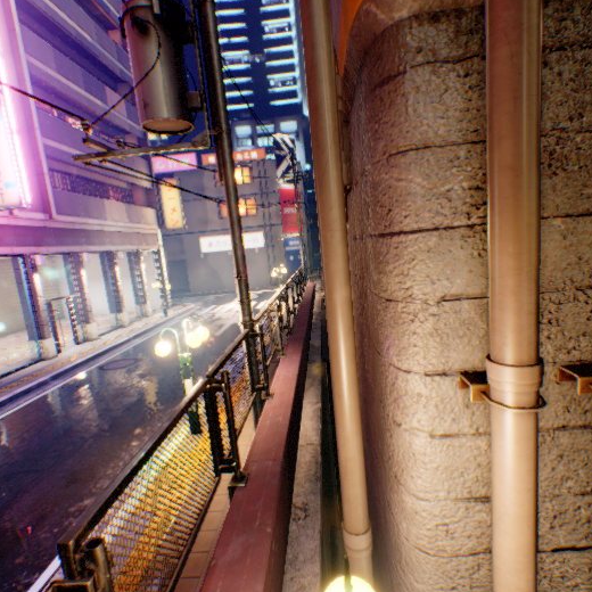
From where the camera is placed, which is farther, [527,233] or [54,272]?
[54,272]

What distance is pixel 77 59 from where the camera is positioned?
67.6 feet

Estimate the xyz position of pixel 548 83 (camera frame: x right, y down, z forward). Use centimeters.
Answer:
(124, -104, 177)

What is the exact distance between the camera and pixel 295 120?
2367 inches

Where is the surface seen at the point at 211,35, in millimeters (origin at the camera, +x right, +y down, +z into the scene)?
(-1253, -3879, 5570)

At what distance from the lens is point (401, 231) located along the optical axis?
6.51ft

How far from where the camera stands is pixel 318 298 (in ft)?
73.8

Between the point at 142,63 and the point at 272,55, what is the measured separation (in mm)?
63993

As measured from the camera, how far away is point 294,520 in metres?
4.44

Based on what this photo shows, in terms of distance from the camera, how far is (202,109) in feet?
19.4

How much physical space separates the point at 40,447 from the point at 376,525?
7.68 meters

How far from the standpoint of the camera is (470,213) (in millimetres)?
1882

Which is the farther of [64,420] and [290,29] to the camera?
[290,29]

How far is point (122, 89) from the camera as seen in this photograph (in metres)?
24.6

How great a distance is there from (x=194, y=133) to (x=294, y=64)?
1959 centimetres

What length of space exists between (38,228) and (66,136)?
16.1ft

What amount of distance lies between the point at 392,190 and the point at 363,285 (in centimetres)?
118

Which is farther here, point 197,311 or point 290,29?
point 290,29

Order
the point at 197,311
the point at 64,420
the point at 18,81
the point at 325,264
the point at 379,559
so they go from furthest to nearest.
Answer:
the point at 197,311 → the point at 18,81 → the point at 64,420 → the point at 379,559 → the point at 325,264

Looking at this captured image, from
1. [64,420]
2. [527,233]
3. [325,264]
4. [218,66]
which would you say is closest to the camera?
[527,233]

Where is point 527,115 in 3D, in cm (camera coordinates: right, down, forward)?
(94, -73, 146)

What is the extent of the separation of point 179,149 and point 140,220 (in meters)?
18.9

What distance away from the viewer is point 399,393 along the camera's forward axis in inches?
86.1
